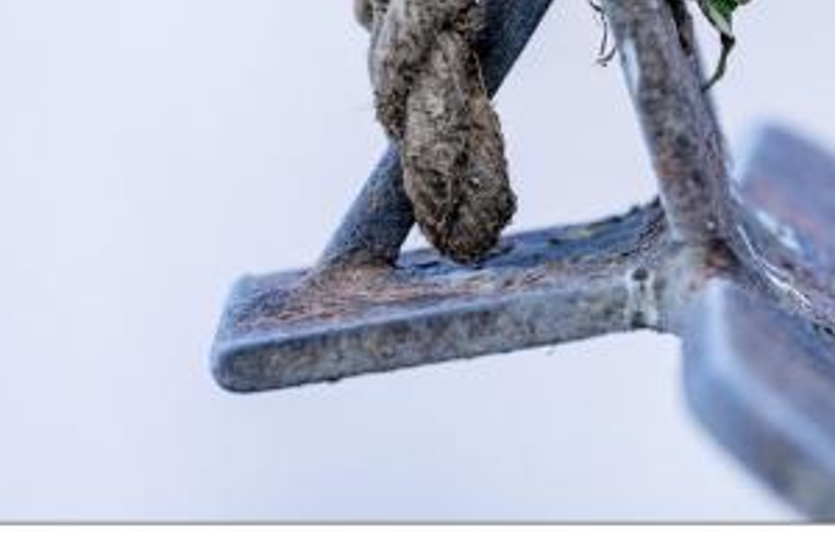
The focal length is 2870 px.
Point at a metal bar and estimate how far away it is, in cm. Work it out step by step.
Pixel: (441, 304)
Endpoints: (212, 348), (663, 259)
Span in the image = √((663 - 212)² + (348 - 259)²) = 460 px
True span ≈ 10.6 cm
Distance = focal length × true span / span in the image = 2870 × 10.6 / 460 = 66.1 cm
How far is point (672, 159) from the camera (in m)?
0.639
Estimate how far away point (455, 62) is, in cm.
68.3
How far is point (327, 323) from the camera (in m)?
0.663
